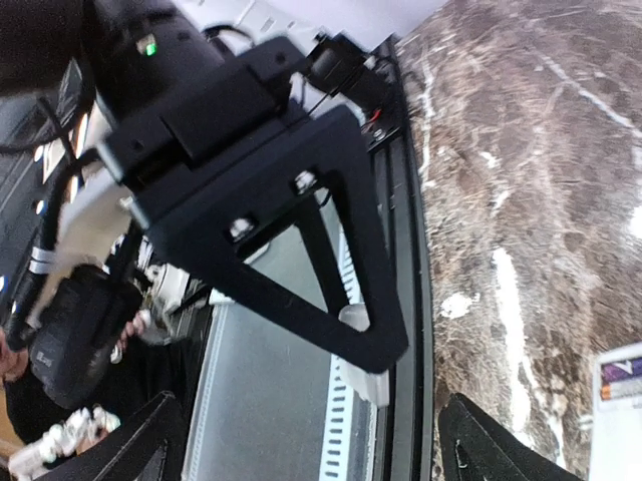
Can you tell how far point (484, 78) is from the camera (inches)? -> about 12.9 inches
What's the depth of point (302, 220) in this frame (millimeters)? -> about 156 millimeters
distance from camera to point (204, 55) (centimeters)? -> about 11.0 centimeters
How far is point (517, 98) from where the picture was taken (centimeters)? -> about 27.7 centimeters
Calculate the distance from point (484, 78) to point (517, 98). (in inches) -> about 2.6 inches
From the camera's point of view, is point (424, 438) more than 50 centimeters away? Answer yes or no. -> no
